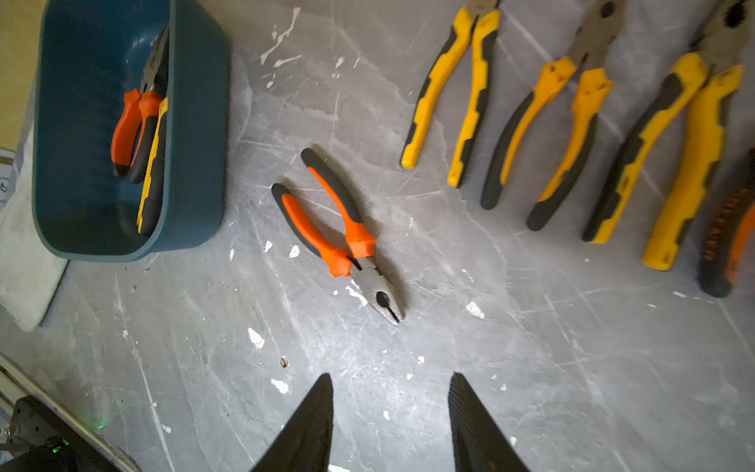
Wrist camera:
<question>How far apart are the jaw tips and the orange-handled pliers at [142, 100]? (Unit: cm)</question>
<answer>34.5 centimetres, roughly.</answer>
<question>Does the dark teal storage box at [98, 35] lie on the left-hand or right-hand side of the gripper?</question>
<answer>Going by the photo, left.</answer>
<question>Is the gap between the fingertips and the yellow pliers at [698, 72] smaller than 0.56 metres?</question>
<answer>yep</answer>
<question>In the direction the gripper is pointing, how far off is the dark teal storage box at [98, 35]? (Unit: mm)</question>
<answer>The dark teal storage box at [98, 35] is 255 millimetres ahead.</answer>
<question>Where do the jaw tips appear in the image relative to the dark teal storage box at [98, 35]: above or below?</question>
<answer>In the image, the jaw tips are below the dark teal storage box at [98, 35].</answer>
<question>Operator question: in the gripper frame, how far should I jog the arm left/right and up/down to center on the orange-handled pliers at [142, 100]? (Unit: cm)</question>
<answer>Aligning the claw with the orange-handled pliers at [142, 100] in the end effector's frame takes 24.5 centimetres left and 8.3 centimetres up.</answer>
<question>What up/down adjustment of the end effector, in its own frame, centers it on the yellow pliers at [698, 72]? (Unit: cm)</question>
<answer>The up/down offset of the yellow pliers at [698, 72] from the tool axis, in the gripper frame, is 10.0 centimetres up.</answer>
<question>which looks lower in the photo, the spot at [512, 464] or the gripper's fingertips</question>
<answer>The spot at [512, 464] is lower in the photo.</answer>
